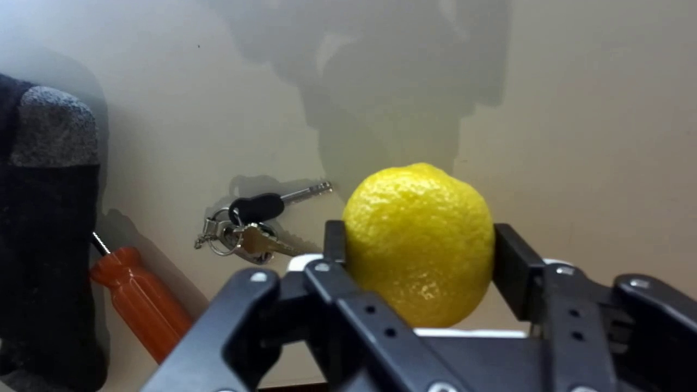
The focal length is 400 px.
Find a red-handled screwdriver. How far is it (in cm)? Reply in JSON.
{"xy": [144, 301], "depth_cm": 23.7}
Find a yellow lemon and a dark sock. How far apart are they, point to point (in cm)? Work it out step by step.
Yellow lemon: pixel (419, 272), depth: about 14.6 cm
Dark sock: pixel (49, 245), depth: about 23.1 cm
Difference across the image: about 19.8 cm
Depth difference = 23.1 - 14.6 = 8.5 cm
Total distance = sqrt(difference across the image^2 + depth difference^2) = sqrt(19.8^2 + 8.5^2) = 21.5 cm
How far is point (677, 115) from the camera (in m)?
0.19
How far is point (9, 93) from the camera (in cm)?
22.2
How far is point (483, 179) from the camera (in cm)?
21.0
